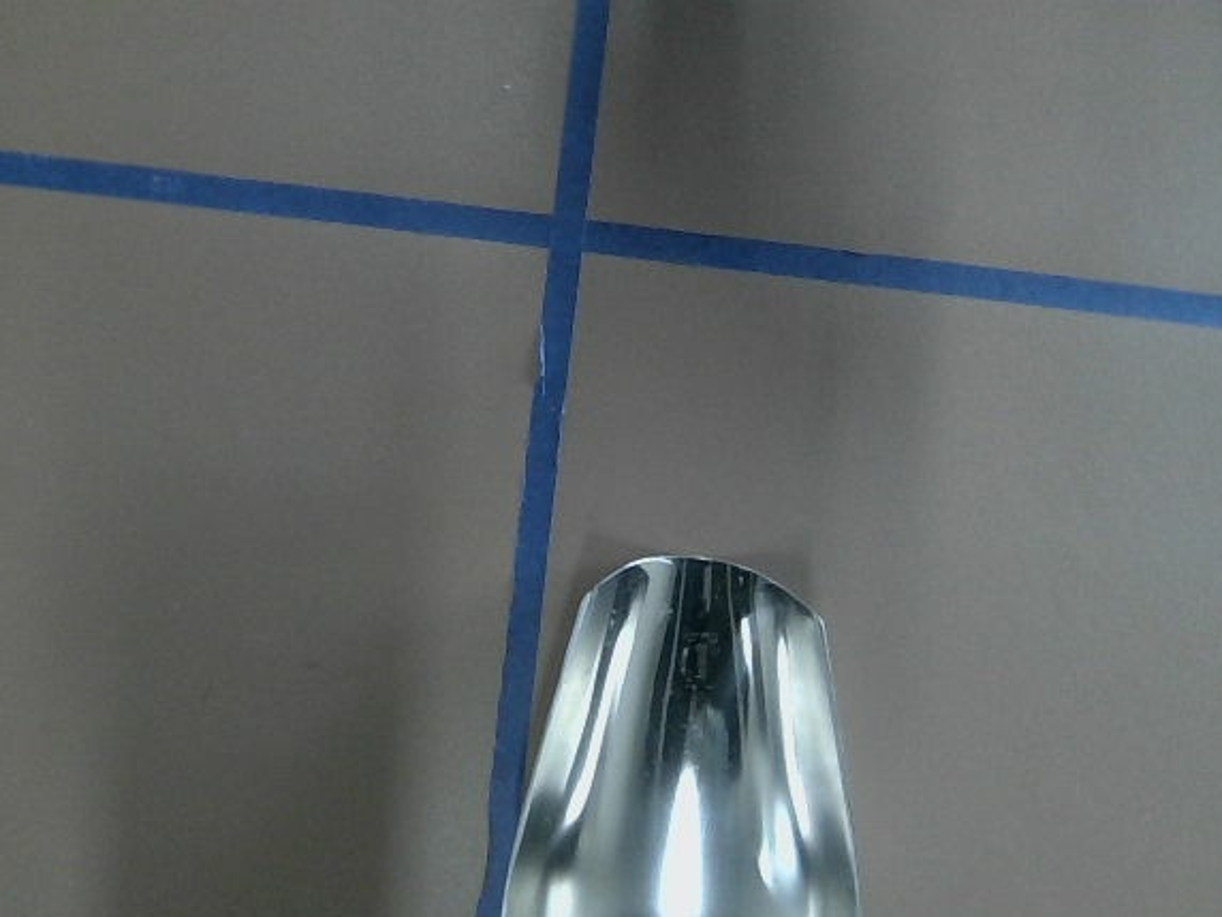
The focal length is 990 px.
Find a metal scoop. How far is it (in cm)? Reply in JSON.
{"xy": [680, 896], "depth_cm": 28.8}
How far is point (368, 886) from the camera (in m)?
0.306
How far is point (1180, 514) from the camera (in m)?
0.318
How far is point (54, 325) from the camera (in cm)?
29.7
